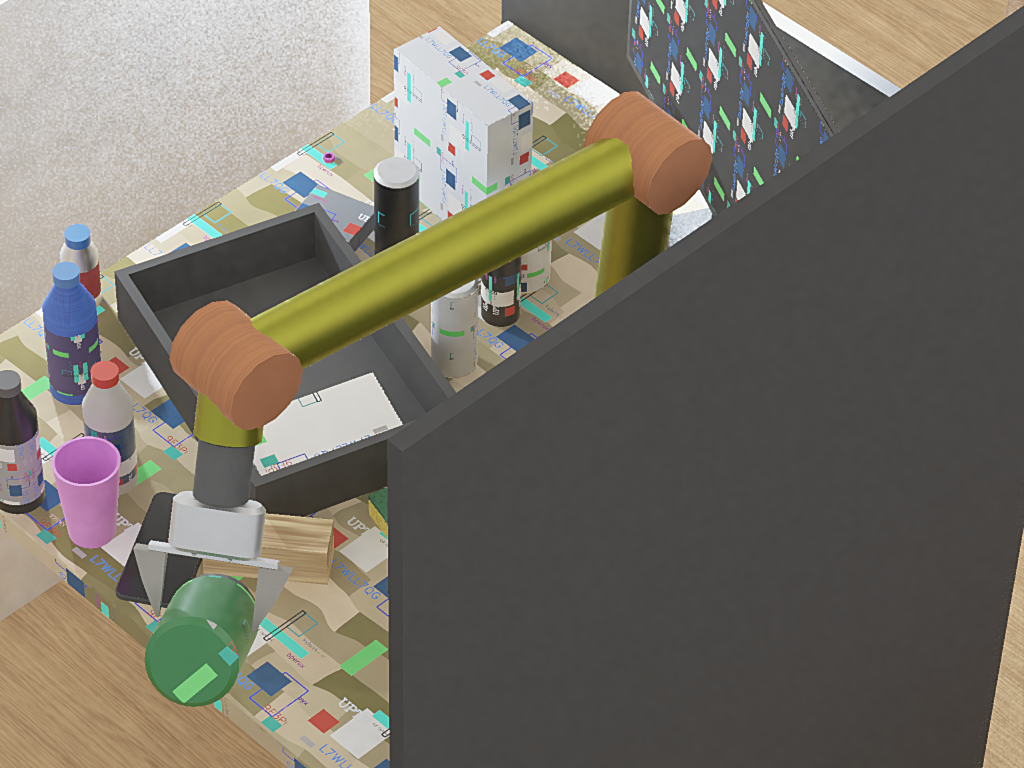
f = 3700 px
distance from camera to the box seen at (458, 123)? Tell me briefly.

Somewhere near 428 cm.

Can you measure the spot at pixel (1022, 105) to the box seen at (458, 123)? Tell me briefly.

Straight line: 73 cm.

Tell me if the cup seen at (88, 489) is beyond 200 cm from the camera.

yes

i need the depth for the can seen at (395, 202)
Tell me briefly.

Somewhere near 428 cm.

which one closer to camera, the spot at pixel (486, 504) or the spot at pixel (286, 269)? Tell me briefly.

Pretty sure it's the spot at pixel (486, 504).

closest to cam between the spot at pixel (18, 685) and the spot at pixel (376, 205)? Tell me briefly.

That would be the spot at pixel (376, 205).

